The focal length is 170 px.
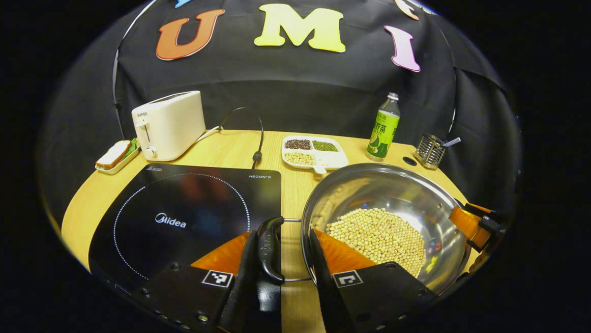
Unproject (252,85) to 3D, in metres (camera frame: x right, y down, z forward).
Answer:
(-0.146, -0.320, 0.489)

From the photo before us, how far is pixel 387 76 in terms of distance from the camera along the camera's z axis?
47.1cm

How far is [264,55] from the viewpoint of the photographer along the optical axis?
1.419ft

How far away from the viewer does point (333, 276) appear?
0.07 meters

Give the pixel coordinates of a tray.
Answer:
[120,166]

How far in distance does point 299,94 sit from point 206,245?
1.837 ft

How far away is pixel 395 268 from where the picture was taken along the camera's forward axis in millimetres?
61

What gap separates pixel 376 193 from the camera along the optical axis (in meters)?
0.23

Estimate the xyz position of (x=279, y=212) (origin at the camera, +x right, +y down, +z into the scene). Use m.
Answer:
(-0.019, 0.062, 0.186)

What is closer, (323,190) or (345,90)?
(323,190)

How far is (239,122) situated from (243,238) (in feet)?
1.74

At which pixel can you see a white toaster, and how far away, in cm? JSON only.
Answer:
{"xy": [169, 125], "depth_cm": 25.9}

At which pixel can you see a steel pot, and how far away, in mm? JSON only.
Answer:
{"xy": [395, 193], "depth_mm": 222}

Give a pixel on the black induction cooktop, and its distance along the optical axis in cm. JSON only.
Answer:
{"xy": [181, 219], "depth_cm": 14.4}

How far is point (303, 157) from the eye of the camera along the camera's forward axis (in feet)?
1.11

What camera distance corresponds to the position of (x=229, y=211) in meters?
0.17

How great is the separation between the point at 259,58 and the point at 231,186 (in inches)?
19.94

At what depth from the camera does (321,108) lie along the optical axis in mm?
558

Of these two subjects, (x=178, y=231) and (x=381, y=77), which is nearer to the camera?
(x=178, y=231)

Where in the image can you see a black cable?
[257, 157]

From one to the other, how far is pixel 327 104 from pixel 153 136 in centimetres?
55.5

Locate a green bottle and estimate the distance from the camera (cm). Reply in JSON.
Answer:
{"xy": [385, 127], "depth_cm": 31.0}
